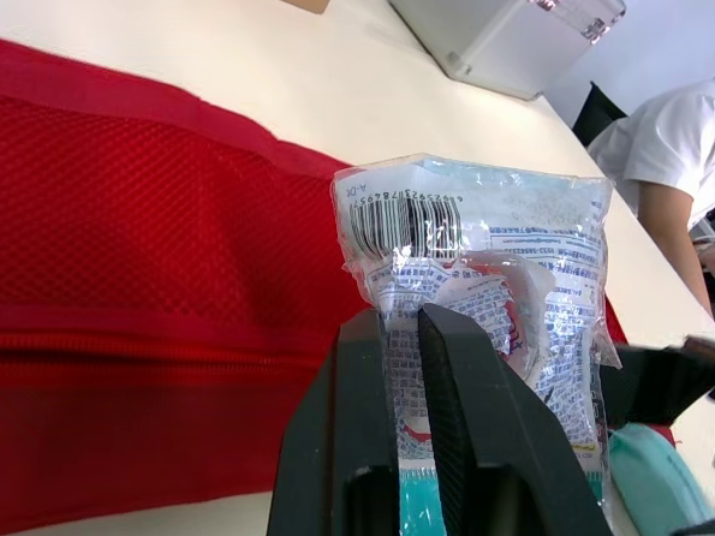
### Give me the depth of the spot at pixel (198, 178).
186 mm

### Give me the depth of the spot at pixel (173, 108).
205 mm

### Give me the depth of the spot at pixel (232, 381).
154 mm

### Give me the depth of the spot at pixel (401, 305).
105 mm

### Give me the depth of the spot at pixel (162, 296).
151 mm

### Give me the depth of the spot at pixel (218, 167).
196 mm

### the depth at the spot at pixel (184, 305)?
154 mm

